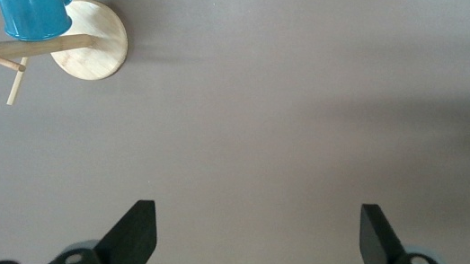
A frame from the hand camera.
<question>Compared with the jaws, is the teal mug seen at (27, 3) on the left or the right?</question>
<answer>Left.</answer>
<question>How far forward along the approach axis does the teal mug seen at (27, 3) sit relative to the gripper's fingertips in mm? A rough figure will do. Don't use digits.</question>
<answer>Two hundred sixty millimetres.</answer>
